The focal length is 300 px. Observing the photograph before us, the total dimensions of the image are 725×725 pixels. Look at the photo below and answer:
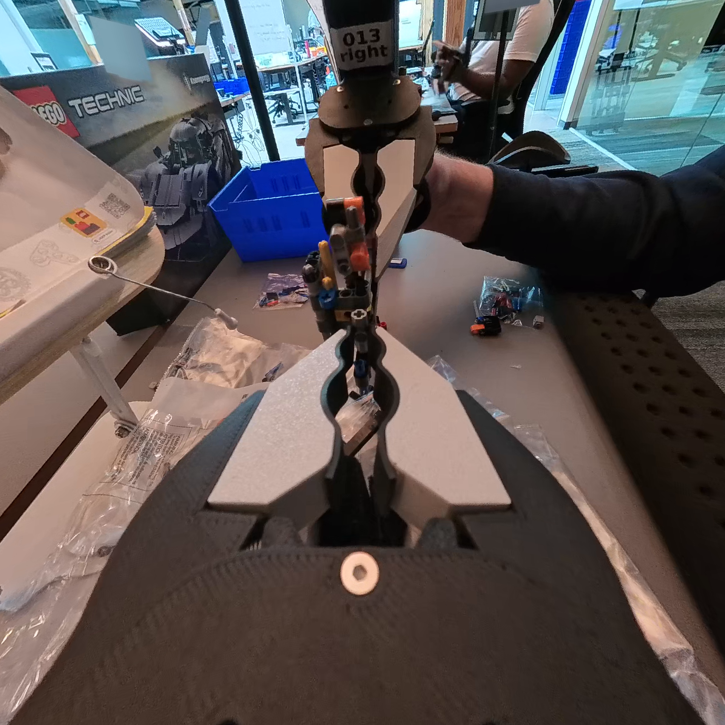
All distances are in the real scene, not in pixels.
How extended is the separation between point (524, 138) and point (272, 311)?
0.51 metres

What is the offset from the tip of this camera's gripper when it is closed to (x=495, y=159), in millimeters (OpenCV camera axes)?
(234, -341, 382)

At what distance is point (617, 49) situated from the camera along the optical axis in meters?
3.05

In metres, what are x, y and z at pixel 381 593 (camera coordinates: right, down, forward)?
(0.003, 0.036, 0.047)

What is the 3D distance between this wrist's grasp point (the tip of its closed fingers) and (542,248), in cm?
26.8

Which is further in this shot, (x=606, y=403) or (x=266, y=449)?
(x=606, y=403)

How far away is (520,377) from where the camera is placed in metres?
0.31

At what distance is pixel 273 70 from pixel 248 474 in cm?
619.7

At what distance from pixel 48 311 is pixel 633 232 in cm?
45.7

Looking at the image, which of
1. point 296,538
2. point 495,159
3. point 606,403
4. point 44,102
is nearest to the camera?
point 296,538

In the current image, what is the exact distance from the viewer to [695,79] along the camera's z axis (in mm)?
2917

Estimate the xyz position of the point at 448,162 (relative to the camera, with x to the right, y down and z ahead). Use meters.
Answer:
(0.078, -0.182, 0.277)

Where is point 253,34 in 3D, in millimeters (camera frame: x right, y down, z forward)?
(-1440, -4314, 4006)

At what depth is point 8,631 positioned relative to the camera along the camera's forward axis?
0.664 ft

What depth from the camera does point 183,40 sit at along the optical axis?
7.140 feet

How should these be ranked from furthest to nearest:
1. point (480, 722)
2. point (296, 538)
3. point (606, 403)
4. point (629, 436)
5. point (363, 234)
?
point (606, 403) → point (629, 436) → point (363, 234) → point (296, 538) → point (480, 722)

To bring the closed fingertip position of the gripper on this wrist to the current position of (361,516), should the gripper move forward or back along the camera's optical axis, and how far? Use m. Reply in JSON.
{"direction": "forward", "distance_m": 0.070}

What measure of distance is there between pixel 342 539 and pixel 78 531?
7.63 inches

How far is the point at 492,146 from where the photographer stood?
1536 millimetres

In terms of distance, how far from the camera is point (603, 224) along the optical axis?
11.69 inches

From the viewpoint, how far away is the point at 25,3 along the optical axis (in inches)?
154.91

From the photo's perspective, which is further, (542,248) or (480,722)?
(542,248)

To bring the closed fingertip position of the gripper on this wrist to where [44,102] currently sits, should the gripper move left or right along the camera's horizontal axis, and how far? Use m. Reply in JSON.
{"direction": "left", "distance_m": 0.301}

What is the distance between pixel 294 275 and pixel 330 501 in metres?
0.46

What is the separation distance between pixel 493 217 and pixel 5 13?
7180 millimetres

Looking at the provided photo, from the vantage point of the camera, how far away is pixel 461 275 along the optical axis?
1.447 ft

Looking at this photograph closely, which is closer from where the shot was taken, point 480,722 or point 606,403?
point 480,722
